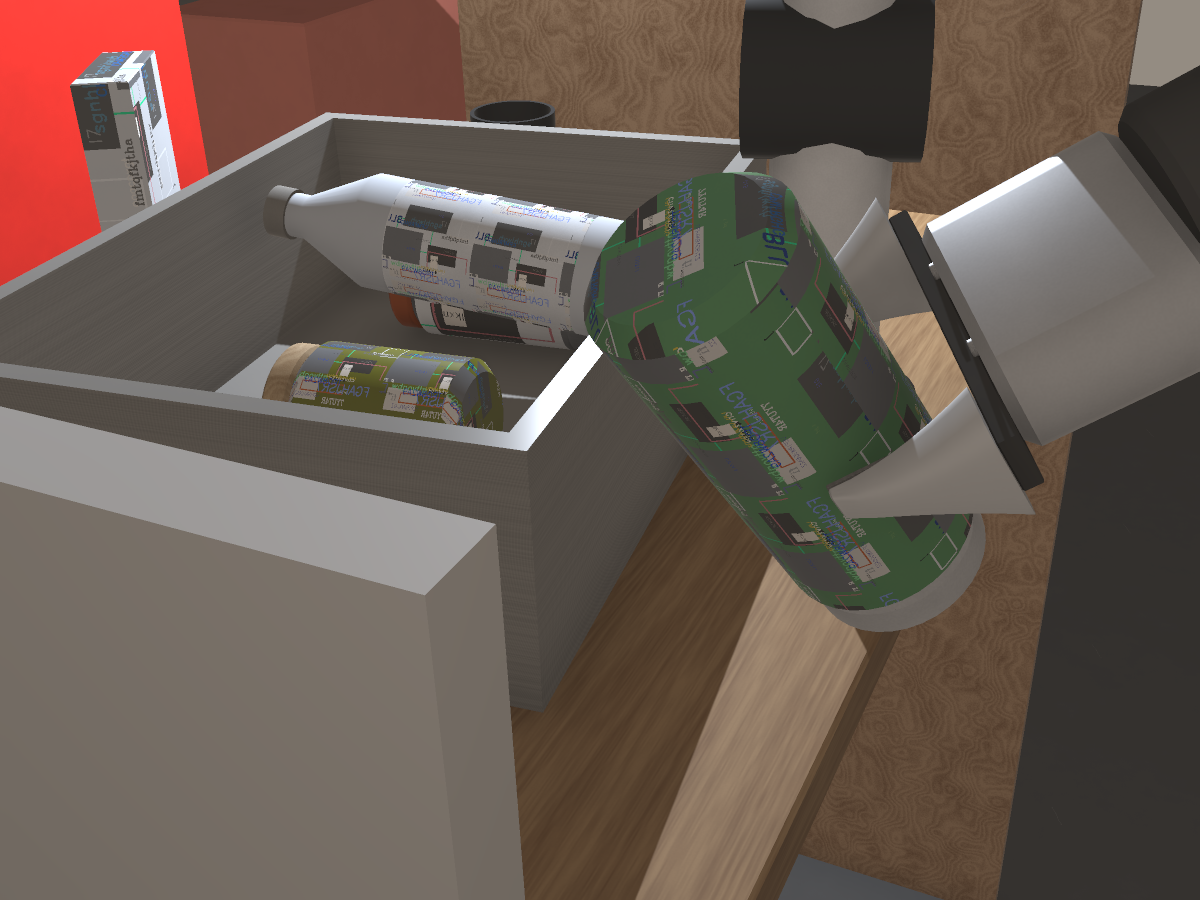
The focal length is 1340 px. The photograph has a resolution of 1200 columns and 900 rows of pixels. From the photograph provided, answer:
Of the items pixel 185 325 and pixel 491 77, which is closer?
pixel 185 325

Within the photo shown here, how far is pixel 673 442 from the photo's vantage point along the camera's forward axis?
0.68m

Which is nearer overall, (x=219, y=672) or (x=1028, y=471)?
(x=219, y=672)

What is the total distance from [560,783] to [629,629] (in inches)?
3.89

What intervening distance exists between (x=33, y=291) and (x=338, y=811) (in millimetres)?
500

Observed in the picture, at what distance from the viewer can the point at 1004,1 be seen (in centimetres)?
109.5

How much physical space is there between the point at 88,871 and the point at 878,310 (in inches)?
10.42

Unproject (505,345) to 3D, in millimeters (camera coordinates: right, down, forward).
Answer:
(-59, -66, 842)

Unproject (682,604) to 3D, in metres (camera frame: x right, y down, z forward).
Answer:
(0.037, 0.069, 0.599)

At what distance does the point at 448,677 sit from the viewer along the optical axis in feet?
0.64

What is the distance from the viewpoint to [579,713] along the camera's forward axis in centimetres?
53.6

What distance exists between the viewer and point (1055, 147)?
1130 millimetres

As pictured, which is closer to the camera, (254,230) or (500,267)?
(500,267)

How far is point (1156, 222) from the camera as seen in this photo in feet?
1.11

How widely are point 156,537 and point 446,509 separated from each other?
0.982ft

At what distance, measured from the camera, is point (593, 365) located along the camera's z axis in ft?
1.77

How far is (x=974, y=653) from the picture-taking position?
1.39 m
